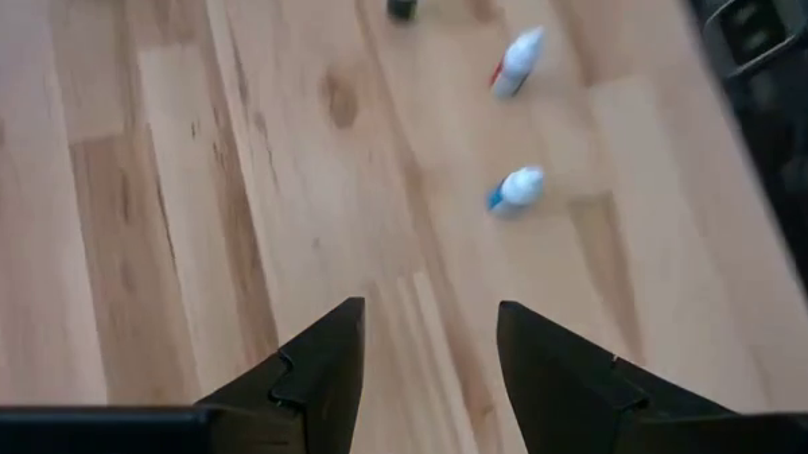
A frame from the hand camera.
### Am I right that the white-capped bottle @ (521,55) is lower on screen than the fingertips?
no

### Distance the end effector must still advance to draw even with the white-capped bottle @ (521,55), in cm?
~16.2 centimetres

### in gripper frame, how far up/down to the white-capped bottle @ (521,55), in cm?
7.2 centimetres up

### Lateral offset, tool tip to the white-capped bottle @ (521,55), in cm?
5.6 centimetres right

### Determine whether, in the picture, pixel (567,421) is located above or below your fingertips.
below

